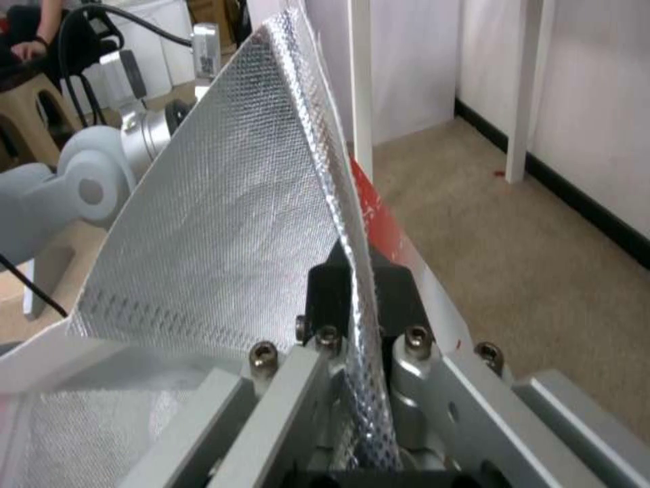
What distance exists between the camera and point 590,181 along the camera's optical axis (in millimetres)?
904

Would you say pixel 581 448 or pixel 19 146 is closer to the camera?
pixel 581 448

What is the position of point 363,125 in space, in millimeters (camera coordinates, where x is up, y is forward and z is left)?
(252, 930, -106)

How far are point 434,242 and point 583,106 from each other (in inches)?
18.62

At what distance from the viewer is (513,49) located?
108.7 cm

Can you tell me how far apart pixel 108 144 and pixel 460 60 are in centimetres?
139.7

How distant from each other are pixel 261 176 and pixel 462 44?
4.789ft

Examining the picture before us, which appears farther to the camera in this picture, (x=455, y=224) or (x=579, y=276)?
(x=455, y=224)

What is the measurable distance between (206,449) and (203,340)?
0.360ft

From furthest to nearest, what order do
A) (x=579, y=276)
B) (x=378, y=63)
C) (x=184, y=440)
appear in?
(x=378, y=63), (x=579, y=276), (x=184, y=440)

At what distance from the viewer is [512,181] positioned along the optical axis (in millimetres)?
1103

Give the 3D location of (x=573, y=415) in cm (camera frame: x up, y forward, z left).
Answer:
(-2.8, 7.1, -5.4)

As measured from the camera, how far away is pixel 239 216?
165 millimetres

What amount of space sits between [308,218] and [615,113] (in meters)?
0.984

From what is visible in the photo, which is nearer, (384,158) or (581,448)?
(581,448)

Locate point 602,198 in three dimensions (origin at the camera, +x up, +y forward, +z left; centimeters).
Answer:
(9.1, 87.7, -74.7)

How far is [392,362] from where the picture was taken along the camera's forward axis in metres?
0.094

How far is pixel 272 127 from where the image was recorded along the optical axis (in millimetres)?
155

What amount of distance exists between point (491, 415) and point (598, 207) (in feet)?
3.572

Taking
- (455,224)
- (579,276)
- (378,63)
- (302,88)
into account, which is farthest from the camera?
(378,63)

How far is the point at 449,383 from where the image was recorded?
81 mm

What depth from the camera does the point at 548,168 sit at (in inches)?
40.69

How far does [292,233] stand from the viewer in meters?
0.168
